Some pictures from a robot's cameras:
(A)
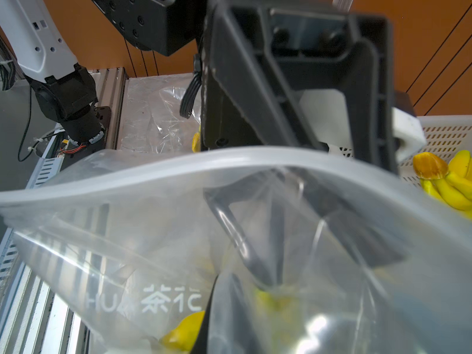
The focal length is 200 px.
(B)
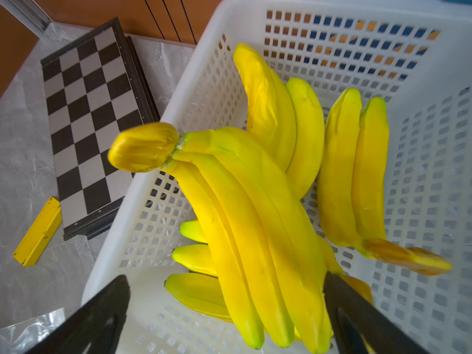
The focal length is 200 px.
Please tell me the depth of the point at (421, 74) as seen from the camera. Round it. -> Approx. 22 cm
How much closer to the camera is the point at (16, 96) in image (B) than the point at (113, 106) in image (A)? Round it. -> 12 cm
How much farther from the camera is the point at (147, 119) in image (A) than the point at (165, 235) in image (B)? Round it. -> 27 cm
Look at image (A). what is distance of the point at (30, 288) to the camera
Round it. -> Approx. 26 cm
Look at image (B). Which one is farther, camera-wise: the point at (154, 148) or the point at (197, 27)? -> The point at (197, 27)
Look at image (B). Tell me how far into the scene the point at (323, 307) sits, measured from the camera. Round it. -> Approx. 12 cm
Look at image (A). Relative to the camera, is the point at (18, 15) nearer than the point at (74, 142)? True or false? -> True
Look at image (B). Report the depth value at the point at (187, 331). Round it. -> Approx. 18 cm
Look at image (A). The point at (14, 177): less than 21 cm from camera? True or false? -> False
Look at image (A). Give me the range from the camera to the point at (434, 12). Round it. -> Approx. 46 cm
